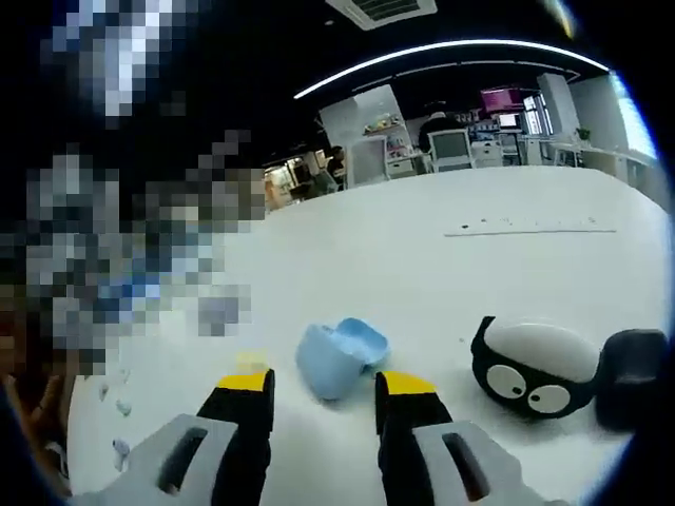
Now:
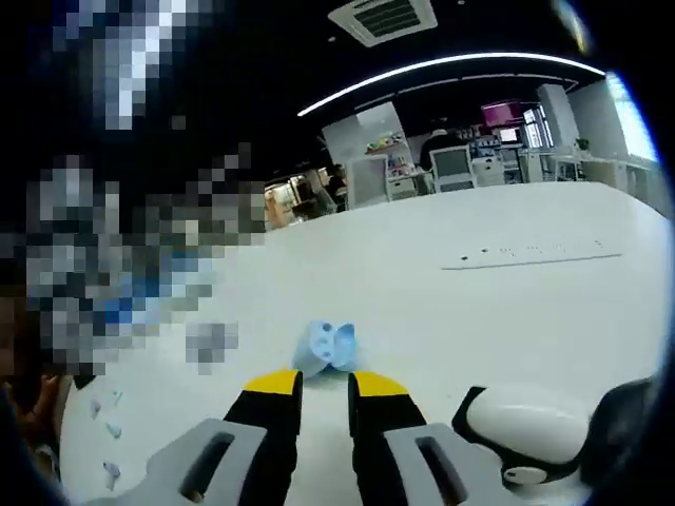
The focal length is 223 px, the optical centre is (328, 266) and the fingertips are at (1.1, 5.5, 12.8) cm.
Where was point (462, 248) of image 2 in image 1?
[462, 218]
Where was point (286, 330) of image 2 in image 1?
[289, 304]
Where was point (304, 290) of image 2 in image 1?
[305, 264]
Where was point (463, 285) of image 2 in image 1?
[464, 251]
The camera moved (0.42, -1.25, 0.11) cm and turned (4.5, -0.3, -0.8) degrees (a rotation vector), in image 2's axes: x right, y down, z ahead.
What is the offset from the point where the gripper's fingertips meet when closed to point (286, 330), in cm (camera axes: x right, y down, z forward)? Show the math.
Match in image 1: (289, 304)
Lens distortion: small
With the camera's turn undone = (289, 304) rotated by (-4.5, 0.3, 0.8) degrees = (289, 322)
Shift in y = 322 - 330 = -8 px, too small to triangulate
Depth by eye ≈ 25.1 cm
Right of the camera ≈ -5.0 cm
Down from the camera ≈ 7.5 cm
Offset = (right, down, depth) - fingertips = (-5.0, 7.5, 25.1) - (1.1, 5.5, 12.8) = (-6.1, 2.0, 12.3) cm
Between the fingers? no
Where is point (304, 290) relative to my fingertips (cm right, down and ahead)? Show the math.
Match in image 1: (305, 264)
Lens distortion: small
With the camera's turn undone = (305, 264) rotated by (-4.5, 0.3, 0.8) degrees = (306, 281)
Shift in y = 281 - 290 = -9 px, too small to triangulate
Depth by eye ≈ 33.8 cm
Right of the camera = (x - centre x) × depth / focal length = (304 - 328) × 33.8 / 223 = -3.6 cm
Down from the camera = (y - centre y) × depth / focal length = (290 - 266) × 33.8 / 223 = 3.6 cm
Offset = (right, down, depth) - fingertips = (-3.6, 3.6, 33.8) - (1.1, 5.5, 12.8) = (-4.7, -1.9, 21.0) cm
Between the fingers? no
